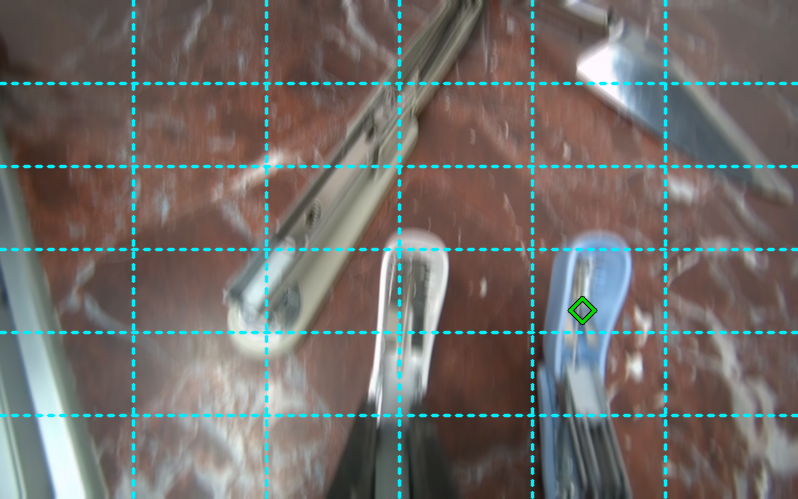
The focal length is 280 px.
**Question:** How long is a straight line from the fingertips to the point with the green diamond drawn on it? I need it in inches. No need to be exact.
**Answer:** 4 inches

